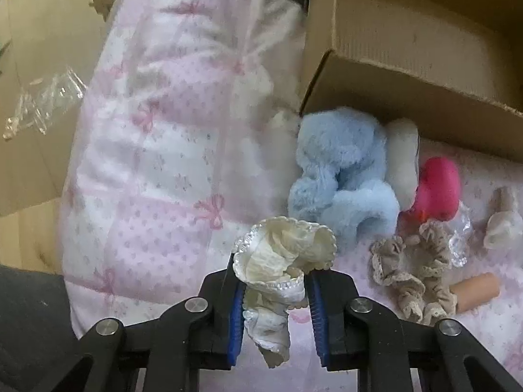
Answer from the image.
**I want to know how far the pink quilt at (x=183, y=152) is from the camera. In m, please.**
0.201

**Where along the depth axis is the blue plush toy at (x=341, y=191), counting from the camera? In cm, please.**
16.7

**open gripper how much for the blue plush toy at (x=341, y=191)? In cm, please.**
5.9

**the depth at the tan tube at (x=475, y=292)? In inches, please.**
6.8

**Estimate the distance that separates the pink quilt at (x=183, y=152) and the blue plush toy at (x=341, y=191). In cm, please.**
11.1

